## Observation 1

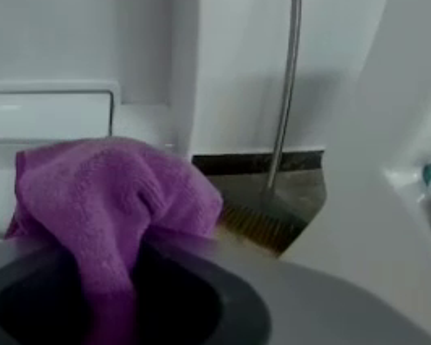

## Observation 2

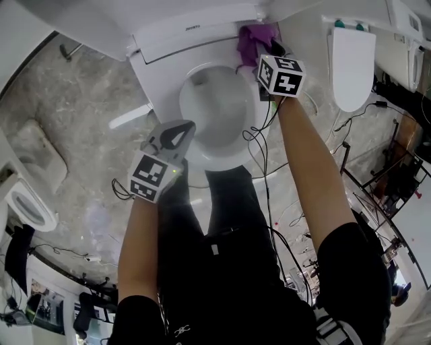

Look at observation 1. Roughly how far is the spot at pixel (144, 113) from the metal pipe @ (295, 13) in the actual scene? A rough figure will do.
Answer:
431 mm
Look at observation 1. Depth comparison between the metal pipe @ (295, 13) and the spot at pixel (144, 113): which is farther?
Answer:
the metal pipe @ (295, 13)
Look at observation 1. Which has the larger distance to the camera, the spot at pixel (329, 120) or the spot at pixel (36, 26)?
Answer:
the spot at pixel (329, 120)
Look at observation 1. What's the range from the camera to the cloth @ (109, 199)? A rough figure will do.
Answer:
87 mm
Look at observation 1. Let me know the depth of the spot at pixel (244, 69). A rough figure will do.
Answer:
562 mm
